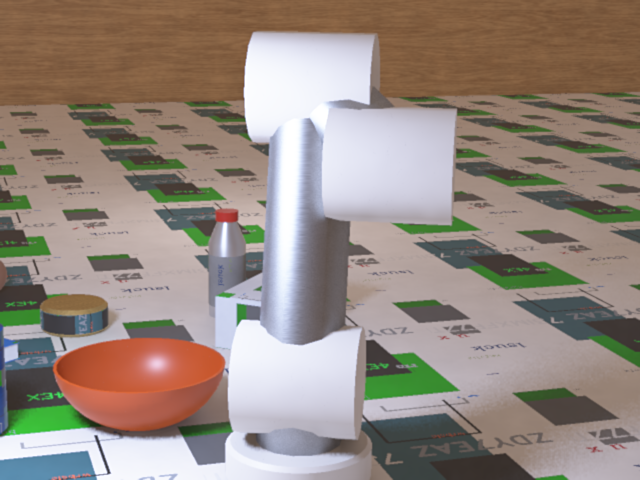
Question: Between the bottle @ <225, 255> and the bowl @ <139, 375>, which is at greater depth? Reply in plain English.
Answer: My answer is the bottle.

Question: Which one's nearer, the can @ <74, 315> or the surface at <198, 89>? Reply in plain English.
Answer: The can @ <74, 315> is closer.

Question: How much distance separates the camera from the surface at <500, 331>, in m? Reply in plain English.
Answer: Around 1.57 m.

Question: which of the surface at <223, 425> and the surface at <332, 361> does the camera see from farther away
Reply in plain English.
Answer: Probably the surface at <223, 425>.

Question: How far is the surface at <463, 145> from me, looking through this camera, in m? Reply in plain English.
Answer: Approximately 3.14 m.

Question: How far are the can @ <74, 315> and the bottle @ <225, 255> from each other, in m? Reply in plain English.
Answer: They're about 0.21 m apart.

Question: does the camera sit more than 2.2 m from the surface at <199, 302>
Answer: no

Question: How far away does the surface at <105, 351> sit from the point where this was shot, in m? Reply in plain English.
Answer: Maybe 1.32 m.

